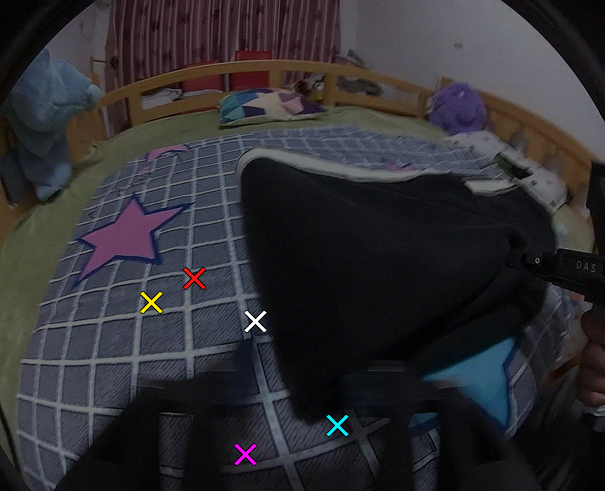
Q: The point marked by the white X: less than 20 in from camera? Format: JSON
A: {"result": true}
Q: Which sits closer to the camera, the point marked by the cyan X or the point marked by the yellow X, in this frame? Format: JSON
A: {"result": "point marked by the cyan X"}
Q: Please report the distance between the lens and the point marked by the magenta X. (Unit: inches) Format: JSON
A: {"result_in": 3.6}
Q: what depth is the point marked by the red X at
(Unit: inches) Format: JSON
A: {"result_in": 7.3}
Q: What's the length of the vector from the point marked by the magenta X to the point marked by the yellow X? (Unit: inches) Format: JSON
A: {"result_in": 5.3}
